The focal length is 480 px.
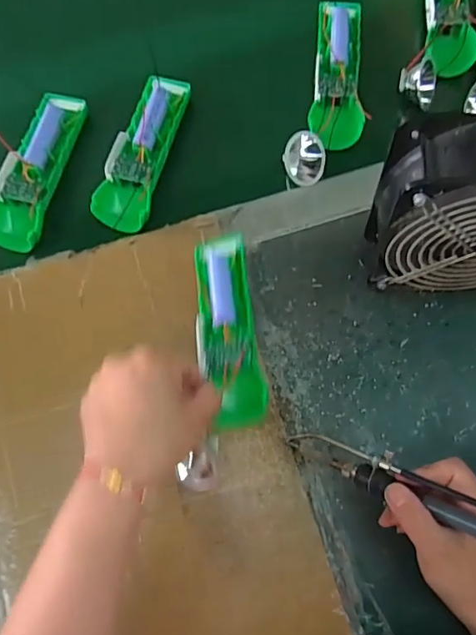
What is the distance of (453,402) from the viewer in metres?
0.391

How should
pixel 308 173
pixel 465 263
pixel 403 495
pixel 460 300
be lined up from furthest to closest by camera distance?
pixel 308 173 → pixel 460 300 → pixel 465 263 → pixel 403 495

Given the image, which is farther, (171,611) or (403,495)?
(171,611)

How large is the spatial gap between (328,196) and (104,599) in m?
0.377

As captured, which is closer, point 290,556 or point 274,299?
point 290,556

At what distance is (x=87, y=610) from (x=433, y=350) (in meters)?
0.332

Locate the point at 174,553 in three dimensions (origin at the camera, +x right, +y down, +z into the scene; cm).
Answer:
(-5.1, 18.9, 36.0)

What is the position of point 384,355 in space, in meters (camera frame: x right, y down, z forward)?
(0.131, 0.035, 0.415)

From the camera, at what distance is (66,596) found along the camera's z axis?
0.808ft

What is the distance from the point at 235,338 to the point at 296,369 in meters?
0.081

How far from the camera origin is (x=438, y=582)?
0.292m

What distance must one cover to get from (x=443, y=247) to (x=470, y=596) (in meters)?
0.251

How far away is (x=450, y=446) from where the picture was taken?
1.249 ft

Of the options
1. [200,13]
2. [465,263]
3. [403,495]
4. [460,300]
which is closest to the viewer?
[403,495]

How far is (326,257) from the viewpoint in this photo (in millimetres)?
449

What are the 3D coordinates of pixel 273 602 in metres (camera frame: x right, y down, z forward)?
(0.027, 0.224, 0.339)

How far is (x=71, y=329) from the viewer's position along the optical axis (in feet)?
1.461

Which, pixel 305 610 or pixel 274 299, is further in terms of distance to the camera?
pixel 274 299

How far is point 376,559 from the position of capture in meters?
0.351

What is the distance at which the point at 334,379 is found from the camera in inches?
16.20

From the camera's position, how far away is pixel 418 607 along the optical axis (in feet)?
1.080

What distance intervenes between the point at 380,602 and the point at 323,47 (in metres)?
0.490

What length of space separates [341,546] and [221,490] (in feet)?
0.358
